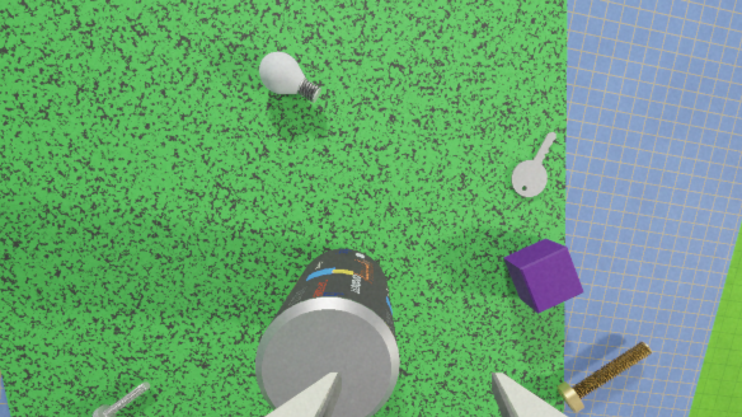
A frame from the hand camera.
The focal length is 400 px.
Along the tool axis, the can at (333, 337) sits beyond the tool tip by 3.9cm.
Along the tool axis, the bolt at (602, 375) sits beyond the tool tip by 17.4cm.
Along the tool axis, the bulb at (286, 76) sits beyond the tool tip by 12.4cm.
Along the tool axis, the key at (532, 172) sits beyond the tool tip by 16.9cm.
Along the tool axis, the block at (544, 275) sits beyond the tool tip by 14.0cm.
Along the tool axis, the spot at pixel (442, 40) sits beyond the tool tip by 15.8cm.
